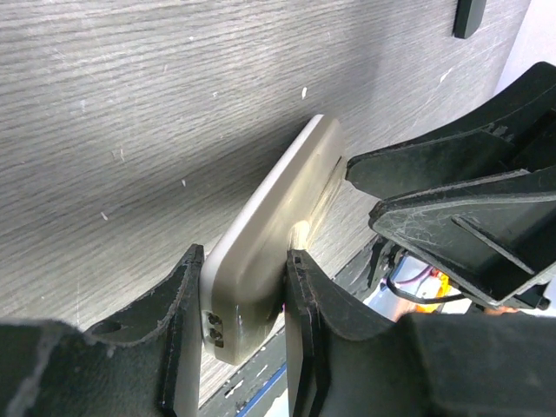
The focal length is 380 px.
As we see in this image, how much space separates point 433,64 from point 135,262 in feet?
0.977

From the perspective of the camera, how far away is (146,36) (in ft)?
0.364

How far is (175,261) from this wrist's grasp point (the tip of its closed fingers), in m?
0.039

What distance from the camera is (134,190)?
0.431 feet

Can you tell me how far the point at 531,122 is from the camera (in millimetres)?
207

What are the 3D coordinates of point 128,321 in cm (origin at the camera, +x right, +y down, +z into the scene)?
(-3.1, 2.3, 7.5)

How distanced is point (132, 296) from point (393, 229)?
116mm

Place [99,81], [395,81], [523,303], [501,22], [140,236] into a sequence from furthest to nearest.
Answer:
[501,22] > [523,303] > [395,81] > [140,236] > [99,81]

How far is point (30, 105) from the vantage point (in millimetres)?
93

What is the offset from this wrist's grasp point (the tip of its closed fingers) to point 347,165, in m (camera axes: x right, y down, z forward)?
(0.048, -0.042, 0.055)

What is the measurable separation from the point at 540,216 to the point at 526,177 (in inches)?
0.99

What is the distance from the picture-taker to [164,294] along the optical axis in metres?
0.093

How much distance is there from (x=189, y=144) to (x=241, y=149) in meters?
0.031

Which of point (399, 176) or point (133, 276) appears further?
point (399, 176)

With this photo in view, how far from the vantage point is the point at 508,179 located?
164 millimetres

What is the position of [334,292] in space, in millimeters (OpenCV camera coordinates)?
(14, 21, 96)

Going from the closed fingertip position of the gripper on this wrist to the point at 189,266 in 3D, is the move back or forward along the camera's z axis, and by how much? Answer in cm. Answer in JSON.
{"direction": "back", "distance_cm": 3.1}

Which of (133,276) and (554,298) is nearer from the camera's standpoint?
(133,276)

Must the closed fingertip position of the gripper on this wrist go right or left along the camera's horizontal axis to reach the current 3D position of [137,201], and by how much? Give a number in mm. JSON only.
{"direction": "left", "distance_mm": 40}

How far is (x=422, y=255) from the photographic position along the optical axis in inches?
7.09

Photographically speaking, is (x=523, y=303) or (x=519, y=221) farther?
(x=523, y=303)

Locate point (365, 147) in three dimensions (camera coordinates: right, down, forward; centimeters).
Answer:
(6.4, -4.5, 28.1)

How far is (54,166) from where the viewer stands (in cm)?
10.5

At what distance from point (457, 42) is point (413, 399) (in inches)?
15.10

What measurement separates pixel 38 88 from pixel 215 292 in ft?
0.238

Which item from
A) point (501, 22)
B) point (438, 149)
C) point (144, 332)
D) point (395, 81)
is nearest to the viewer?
point (144, 332)

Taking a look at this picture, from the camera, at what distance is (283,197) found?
13.9 centimetres
